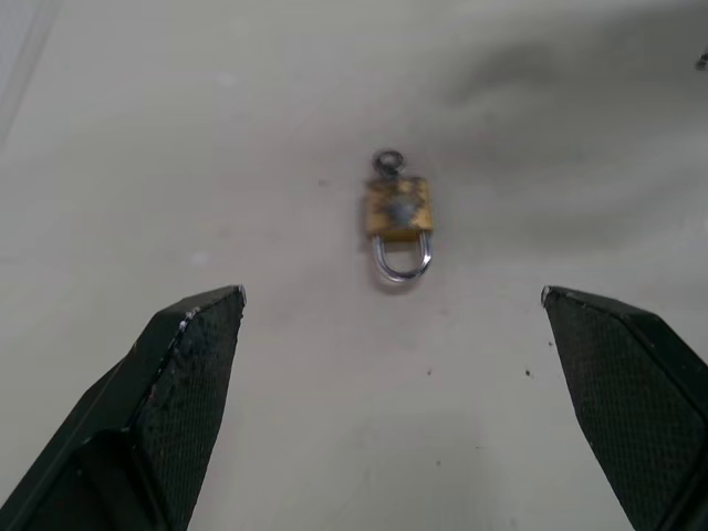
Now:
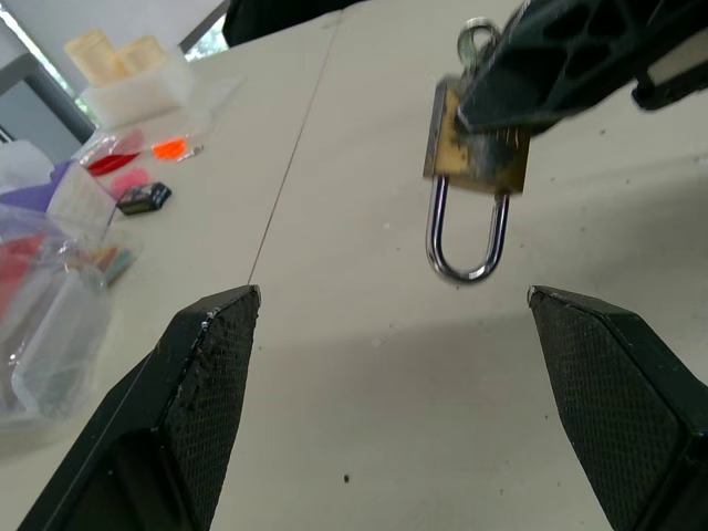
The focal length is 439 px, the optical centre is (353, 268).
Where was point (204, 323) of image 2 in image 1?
on the gripper
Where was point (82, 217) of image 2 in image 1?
out of view
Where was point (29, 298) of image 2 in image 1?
out of view
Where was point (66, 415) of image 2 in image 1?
out of view
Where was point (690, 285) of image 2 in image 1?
[606, 198]
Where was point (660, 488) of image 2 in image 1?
on the gripper
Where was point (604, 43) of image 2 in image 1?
moved
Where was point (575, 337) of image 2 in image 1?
on the gripper
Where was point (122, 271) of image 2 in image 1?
out of view
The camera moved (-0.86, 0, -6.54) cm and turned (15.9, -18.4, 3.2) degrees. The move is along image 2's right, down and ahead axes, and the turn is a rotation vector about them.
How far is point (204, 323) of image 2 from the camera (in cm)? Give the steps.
Same point in image 1: it moves with the camera, so can't triangulate
Estimated depth ≈ 7.2 cm
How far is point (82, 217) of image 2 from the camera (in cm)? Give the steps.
Same point in image 1: out of view, so can't triangulate
Estimated depth ≈ 36.0 cm
